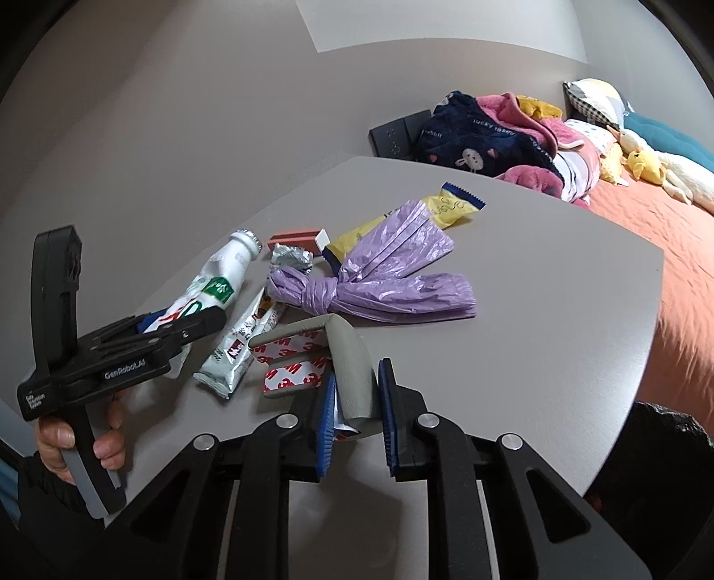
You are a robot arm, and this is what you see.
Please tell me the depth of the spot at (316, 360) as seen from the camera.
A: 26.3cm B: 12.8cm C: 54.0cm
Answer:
B: 12.8cm
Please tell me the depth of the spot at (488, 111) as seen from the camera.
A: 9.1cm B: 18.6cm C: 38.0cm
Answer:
C: 38.0cm
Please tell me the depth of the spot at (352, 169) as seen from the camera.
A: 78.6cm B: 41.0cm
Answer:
B: 41.0cm
